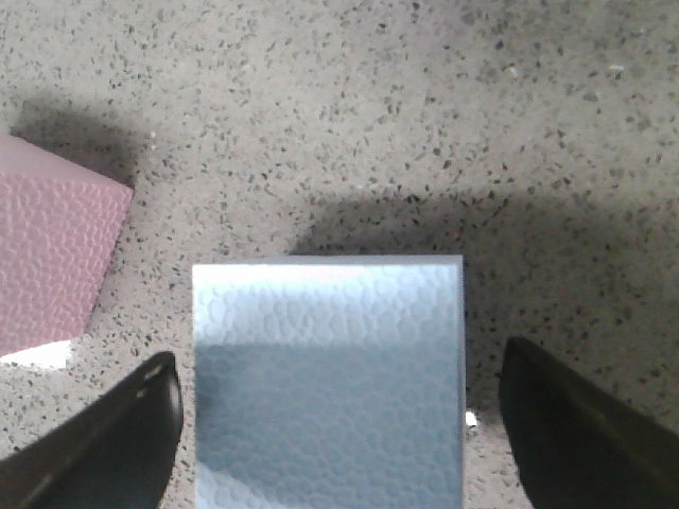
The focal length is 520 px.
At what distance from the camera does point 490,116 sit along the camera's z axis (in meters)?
0.162

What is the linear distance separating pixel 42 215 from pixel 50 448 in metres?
0.099

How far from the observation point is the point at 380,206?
171 mm

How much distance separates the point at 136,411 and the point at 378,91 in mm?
122

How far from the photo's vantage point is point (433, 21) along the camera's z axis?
16.7 centimetres

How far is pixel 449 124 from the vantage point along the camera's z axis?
0.165 m

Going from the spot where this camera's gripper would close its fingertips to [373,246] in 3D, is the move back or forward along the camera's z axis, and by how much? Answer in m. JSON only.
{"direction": "forward", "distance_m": 0.054}

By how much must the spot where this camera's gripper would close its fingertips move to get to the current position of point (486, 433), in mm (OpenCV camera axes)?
(43, 27, 46)

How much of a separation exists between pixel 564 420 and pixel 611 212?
0.087 meters

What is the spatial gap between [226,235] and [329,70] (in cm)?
6.7

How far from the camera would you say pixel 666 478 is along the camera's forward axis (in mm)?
65

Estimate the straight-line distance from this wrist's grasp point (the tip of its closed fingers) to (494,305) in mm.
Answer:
66

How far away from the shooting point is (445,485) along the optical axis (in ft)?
0.339

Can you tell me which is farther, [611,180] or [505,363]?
[611,180]

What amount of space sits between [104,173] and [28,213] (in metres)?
0.048

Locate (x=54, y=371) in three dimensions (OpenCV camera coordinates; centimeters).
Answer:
(-10.8, 5.0, 20.3)

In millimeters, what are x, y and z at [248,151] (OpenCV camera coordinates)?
(-31, -32, 182)

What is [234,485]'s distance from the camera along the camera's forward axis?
11.5 cm

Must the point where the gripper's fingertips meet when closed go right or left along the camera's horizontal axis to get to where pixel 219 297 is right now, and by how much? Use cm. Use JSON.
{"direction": "left", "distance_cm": 2.9}

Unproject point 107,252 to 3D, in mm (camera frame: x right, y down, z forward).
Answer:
(-84, 4, 192)

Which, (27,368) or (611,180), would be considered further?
(27,368)

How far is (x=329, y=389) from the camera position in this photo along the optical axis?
0.110 metres

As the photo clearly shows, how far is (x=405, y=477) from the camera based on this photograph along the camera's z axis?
0.105 m

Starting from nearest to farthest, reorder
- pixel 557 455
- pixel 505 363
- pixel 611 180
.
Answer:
pixel 557 455, pixel 505 363, pixel 611 180

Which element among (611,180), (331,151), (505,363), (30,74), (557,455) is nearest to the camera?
(557,455)

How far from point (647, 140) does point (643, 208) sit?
2.0cm

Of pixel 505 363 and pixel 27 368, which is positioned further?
pixel 27 368
